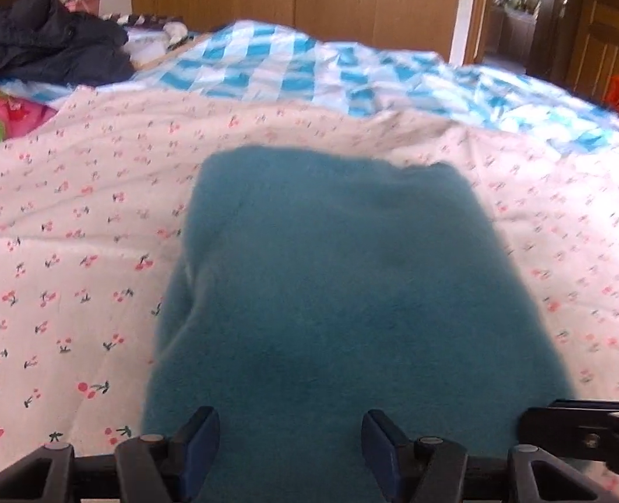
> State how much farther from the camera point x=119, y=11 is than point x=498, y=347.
1608mm.
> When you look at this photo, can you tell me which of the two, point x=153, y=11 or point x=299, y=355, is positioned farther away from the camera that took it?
Point x=153, y=11.
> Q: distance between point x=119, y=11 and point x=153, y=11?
198mm.
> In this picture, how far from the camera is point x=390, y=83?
749mm.
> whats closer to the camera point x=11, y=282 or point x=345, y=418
Point x=345, y=418.
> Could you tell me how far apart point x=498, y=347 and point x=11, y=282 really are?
328mm.
